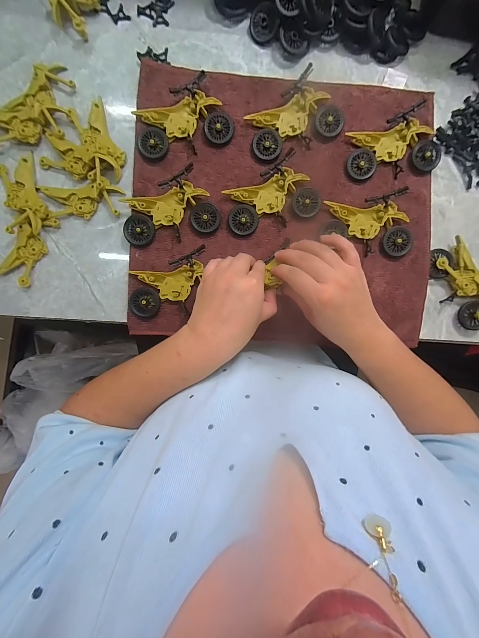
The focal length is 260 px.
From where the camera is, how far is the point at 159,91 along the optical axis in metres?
0.330

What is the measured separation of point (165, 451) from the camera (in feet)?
0.673

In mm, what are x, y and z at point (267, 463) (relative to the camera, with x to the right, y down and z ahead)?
(22, 112, 201)

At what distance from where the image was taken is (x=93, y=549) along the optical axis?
0.161 m

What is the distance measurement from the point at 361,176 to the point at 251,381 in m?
0.298

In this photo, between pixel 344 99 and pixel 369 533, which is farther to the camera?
pixel 344 99

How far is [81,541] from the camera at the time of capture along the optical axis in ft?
0.545

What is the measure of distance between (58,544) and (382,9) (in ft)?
2.011

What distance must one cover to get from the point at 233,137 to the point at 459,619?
0.456 metres

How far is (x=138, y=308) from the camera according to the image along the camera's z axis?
32.9cm

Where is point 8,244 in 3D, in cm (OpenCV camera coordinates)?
(-30.0, -9.7, 33.9)

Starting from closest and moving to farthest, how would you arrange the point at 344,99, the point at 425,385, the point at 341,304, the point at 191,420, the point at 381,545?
the point at 381,545
the point at 191,420
the point at 341,304
the point at 425,385
the point at 344,99

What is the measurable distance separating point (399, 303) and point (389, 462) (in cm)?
21.4

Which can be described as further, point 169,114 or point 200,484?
point 169,114

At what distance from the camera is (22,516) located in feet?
0.631

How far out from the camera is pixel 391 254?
34.1 cm

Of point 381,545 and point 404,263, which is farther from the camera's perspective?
point 404,263

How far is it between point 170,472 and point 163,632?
75 millimetres

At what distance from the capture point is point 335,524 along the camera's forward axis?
16.7 cm

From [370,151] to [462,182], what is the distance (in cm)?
13.8

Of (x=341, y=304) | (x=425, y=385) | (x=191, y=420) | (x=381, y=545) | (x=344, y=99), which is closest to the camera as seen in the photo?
(x=381, y=545)

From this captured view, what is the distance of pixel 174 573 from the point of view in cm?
14.5

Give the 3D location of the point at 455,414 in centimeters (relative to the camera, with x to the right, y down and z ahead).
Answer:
(26.0, 11.5, 31.5)
